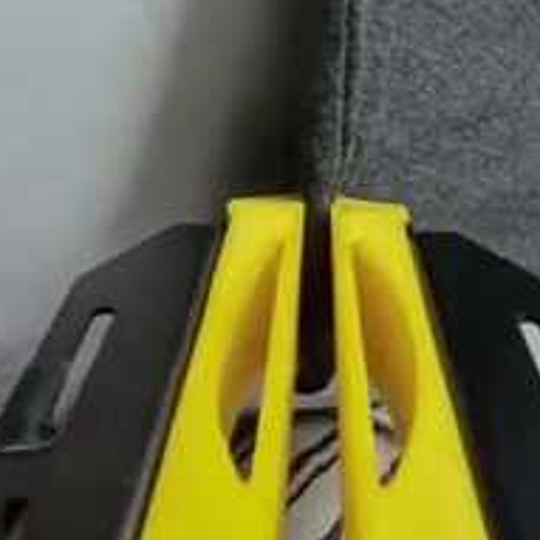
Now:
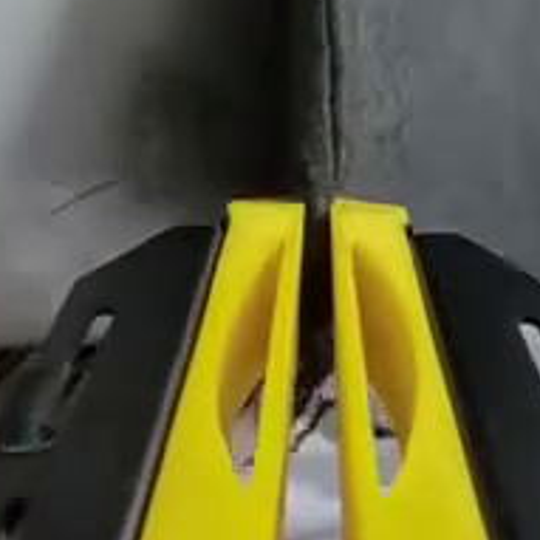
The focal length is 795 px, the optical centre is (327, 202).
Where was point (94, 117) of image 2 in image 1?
[205, 178]
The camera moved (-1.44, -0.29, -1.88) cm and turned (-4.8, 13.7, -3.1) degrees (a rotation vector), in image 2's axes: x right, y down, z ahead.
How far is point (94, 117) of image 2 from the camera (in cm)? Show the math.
In image 1: (205, 178)
Lens distortion: too large to triangulate
Depth by eye ~ 20.2 cm
